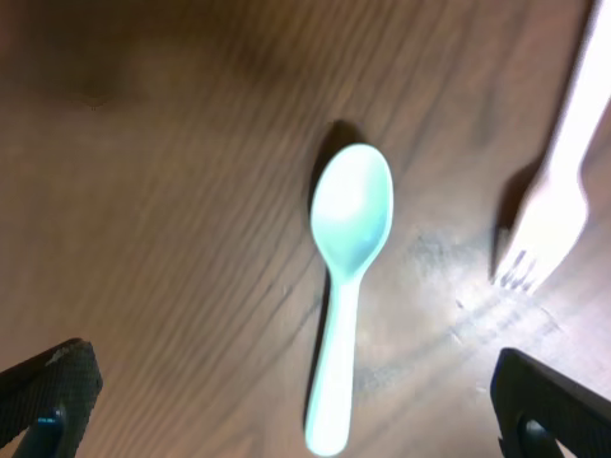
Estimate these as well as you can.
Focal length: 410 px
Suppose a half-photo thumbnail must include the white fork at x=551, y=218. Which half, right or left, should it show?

Right

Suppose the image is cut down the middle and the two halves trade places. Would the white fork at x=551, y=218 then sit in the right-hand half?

No

